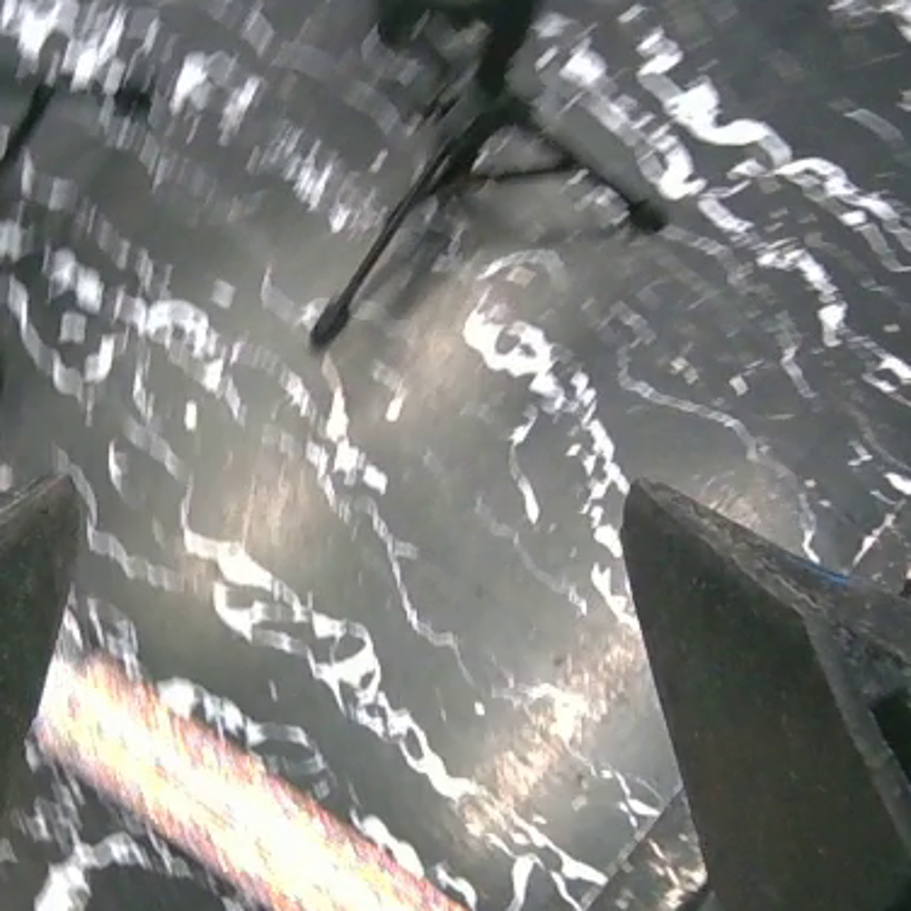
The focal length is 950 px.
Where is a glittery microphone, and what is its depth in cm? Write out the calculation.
Pixel: (202, 791)
Endpoints: (225, 880), (291, 788)
Span in the image = sqrt((291 - 225)^2 + (880 - 788)^2) = 113 px
Actual span ≈ 4.2 cm
Depth = focal length * actual span / span in the image = 950 * 4.2 / 113 = 35.3 cm
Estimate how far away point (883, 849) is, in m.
0.08
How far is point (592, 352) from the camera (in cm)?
44.6
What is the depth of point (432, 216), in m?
0.46
